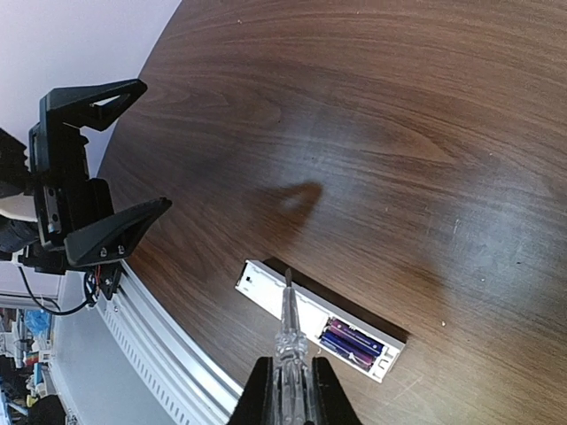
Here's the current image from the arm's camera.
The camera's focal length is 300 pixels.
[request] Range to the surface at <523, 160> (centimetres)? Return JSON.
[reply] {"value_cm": 17.5}
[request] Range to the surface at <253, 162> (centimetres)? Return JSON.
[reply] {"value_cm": 31.3}
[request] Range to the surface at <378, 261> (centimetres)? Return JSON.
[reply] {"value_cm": 22.5}
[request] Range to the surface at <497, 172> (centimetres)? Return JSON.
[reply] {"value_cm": 18.6}
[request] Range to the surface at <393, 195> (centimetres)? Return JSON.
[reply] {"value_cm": 22.8}
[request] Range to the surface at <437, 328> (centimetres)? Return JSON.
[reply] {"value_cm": 19.0}
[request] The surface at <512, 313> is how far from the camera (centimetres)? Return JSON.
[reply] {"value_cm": 16.2}
